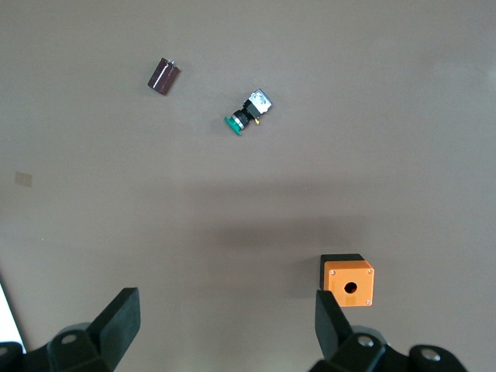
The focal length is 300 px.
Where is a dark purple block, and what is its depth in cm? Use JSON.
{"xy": [166, 73], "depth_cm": 48.2}
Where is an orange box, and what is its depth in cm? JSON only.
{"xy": [346, 275], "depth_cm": 51.0}
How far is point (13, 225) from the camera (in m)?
0.553
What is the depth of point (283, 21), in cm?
48.7
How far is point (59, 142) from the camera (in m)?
0.525
